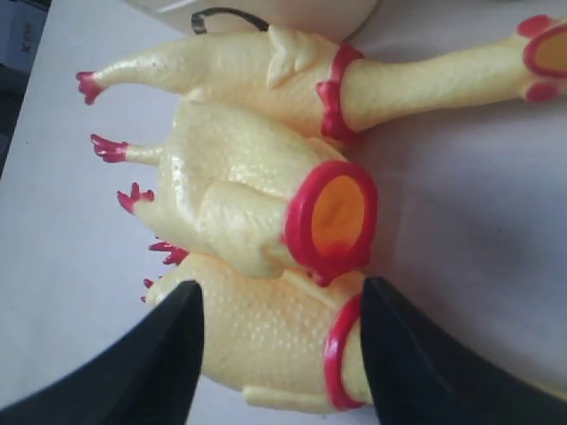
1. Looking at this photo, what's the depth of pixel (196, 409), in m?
I'd say 0.320 meters.
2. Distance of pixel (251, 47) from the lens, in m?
It's 0.253 meters away.
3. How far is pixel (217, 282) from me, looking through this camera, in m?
Roughly 0.231 meters from the viewpoint.
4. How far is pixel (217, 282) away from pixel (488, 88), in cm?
About 16.0 centimeters, straight-line.
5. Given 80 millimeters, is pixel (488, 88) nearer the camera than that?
No
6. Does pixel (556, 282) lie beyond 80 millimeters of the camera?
Yes
